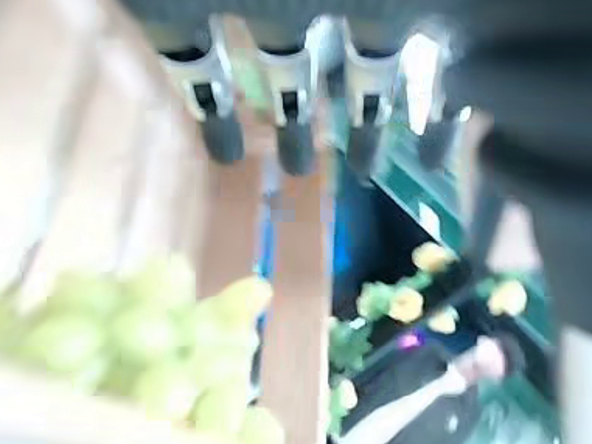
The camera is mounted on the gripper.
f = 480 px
Q1. So how far is the surface at 137,398 from the surface at 527,115? Tell me briefly.
A1. Roughly 13.5 cm in a straight line.

Q2. Estimate, in the real 3D scene, the distance from the surface at 47,370 to the surface at 564,166. Tell me briefly.
A2. They're about 13.9 cm apart.

Q3. Which one's further back, the surface at 170,17 or the surface at 527,115? Tell me briefly.
A3. The surface at 170,17 is farther.

Q4. Tell me how far into the scene the surface at 47,370 sits, measured from the camera. Tell me briefly.
A4. Somewhere near 13.9 cm.

Q5. So how far away from us is the surface at 137,398 in this picture? Tell me briefly.
A5. It's roughly 15.3 cm from the lens.

